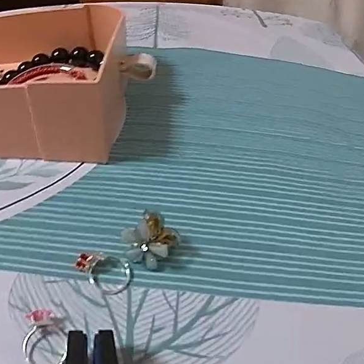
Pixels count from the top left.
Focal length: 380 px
- depth from camera for pixel (187, 289)
- Roughly 14.6 centimeters
- what depth is the green flower brooch at (151, 242) at
- Roughly 14.9 centimeters
- I want to know how far pixel (271, 223) is from the camera.
- Roughly 17.7 centimeters
- Depth of pixel (301, 74) from the viewer?
- Roughly 30.0 centimeters
- Which one is more in the foreground, pixel (103, 127) or pixel (3, 7)?
- Pixel (103, 127)
